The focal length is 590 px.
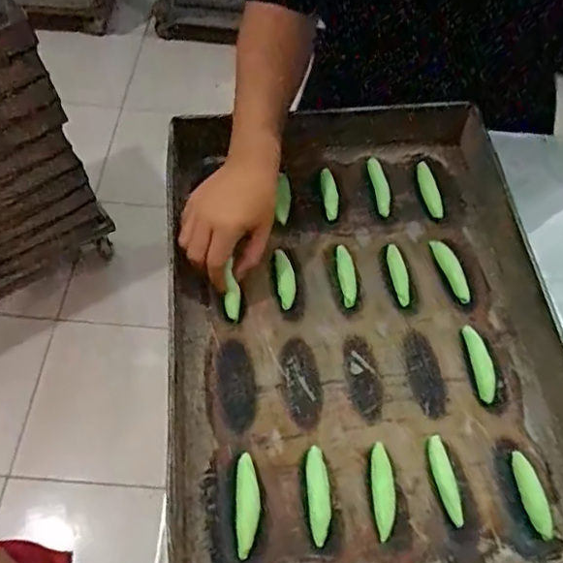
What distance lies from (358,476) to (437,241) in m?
0.276

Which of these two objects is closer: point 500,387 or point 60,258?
point 500,387

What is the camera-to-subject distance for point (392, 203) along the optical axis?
68.6 centimetres

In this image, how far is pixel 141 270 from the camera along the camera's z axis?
1504 mm

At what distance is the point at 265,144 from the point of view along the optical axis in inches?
23.86

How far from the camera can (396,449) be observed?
0.544 meters

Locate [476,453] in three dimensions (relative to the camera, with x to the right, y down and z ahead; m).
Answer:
(0.180, 0.158, 0.546)

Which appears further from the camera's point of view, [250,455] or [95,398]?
[95,398]

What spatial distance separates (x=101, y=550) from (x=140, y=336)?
49.5 centimetres

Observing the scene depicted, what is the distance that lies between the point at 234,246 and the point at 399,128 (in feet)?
0.910

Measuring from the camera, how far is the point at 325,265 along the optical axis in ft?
2.087

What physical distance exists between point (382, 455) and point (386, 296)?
0.169 m

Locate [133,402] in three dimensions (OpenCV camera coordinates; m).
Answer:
(-0.363, 0.297, 1.452)

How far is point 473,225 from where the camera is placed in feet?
2.157

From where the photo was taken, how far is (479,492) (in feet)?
1.723

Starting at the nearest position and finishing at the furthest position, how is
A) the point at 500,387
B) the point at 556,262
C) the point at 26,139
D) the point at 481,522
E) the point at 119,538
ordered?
1. the point at 481,522
2. the point at 500,387
3. the point at 556,262
4. the point at 26,139
5. the point at 119,538

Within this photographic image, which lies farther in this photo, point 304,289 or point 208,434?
point 304,289

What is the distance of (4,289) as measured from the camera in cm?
138.7

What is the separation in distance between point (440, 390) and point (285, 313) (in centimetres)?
17.1

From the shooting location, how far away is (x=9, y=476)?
4.200 feet

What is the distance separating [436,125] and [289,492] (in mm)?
456

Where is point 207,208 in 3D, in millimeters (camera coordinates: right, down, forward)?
(-71, -70, 572)

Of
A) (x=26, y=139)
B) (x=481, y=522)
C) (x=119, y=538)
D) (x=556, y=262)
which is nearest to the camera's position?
(x=481, y=522)
